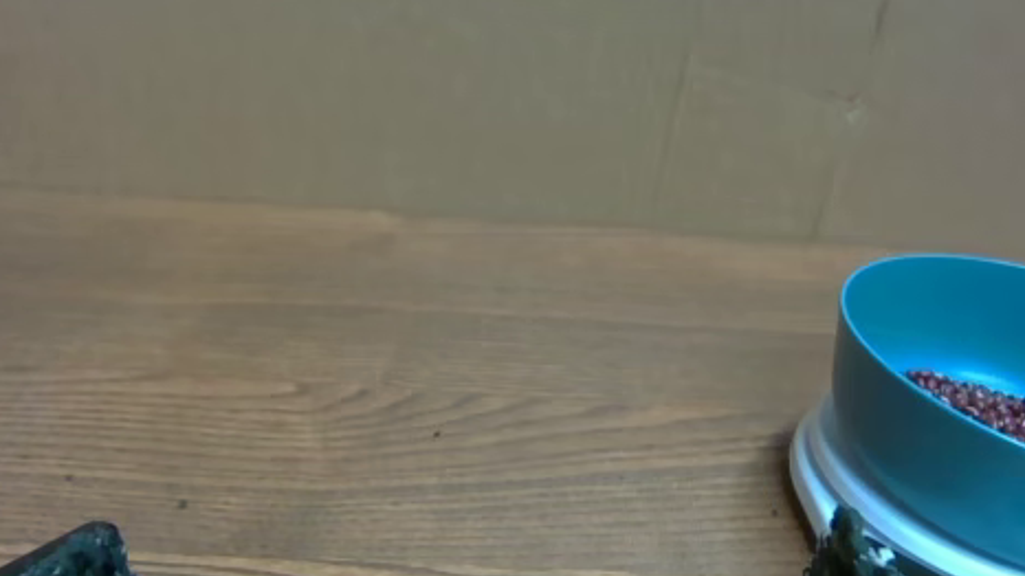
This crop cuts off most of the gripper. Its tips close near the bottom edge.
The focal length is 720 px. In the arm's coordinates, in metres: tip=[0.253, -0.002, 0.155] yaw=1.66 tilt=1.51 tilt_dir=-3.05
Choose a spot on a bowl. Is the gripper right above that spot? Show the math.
Bowl: pixel (1006, 324)
Where the gripper would land: below the image
Offset right in the image ≈ 0.271 m
Offset up in the image ≈ 0.243 m
Image right, in the arm's axes = (cos(yaw), sin(yaw)) = (cos(1.66), sin(1.66)) = (-0.089, 0.996)
Image up, in the arm's axes = (-sin(yaw), cos(yaw)) = (-0.996, -0.089)
Move = offset right · image right + offset up · image up = 0.271 · (-0.089, 0.996) + 0.243 · (-0.996, -0.089) = (-0.266, 0.248) m
Goal = tip + move = (0.253, -0.002) + (-0.266, 0.248) = (-0.013, 0.246) m
Distance to move = √((-0.266)² + 0.248²) = 0.364 m
Lined up (within 0.02 m)? 0.364 ≥ 0.02, so no
